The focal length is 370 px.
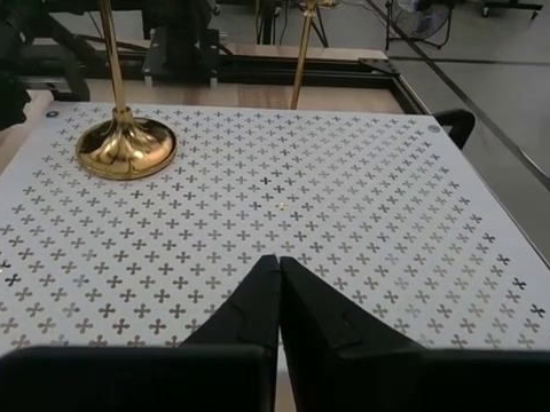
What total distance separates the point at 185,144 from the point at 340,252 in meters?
0.135

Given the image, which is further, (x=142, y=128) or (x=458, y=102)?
(x=458, y=102)

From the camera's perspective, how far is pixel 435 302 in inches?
7.48

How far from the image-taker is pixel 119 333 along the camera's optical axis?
15.6 centimetres

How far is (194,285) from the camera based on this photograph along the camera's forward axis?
17.9cm

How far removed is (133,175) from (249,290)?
0.173 metres

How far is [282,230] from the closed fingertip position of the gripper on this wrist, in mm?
103

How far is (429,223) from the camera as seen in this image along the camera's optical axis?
0.232 m

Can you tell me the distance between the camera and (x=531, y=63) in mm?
3226

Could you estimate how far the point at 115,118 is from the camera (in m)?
0.230

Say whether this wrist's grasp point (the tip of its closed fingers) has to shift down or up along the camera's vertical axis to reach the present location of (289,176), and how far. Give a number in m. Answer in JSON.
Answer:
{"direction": "up", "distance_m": 0.038}

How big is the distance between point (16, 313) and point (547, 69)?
13.234 ft

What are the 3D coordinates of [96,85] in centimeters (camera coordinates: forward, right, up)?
(57.5, -28.5, 19.4)

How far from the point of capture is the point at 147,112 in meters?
0.288

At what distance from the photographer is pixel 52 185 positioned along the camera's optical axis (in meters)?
0.215

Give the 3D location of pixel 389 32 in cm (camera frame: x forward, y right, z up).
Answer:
(331.3, 98.1, 150.3)

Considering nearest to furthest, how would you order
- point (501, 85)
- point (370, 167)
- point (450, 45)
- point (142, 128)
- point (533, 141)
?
point (142, 128) < point (370, 167) < point (533, 141) < point (501, 85) < point (450, 45)

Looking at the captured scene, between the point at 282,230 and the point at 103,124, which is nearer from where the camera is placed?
the point at 282,230

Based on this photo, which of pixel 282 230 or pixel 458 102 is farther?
pixel 458 102

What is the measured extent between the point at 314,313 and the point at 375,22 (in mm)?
3967

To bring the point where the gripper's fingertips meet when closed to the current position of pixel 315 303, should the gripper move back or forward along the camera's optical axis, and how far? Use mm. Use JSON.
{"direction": "back", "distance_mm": 35}

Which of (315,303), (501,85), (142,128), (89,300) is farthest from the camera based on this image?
(501,85)

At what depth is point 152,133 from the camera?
247mm

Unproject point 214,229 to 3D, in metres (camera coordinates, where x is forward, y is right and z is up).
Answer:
(0.207, -0.034, -0.013)

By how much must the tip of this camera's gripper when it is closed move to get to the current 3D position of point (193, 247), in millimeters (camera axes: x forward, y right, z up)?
(87, -45, -3)

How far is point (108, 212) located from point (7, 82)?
154 mm

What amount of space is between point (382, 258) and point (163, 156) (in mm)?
148
